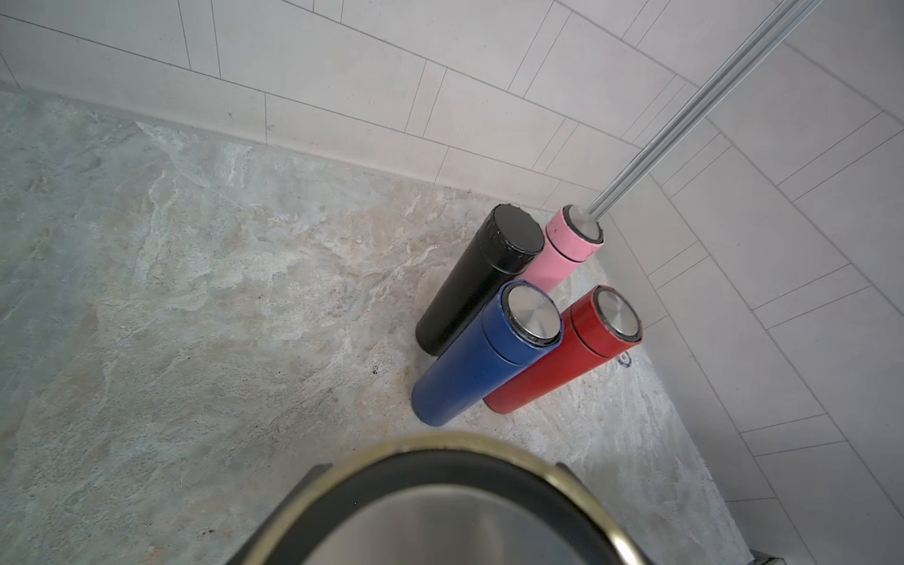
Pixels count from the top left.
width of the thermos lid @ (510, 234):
2 inches.
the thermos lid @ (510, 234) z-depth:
12 inches.
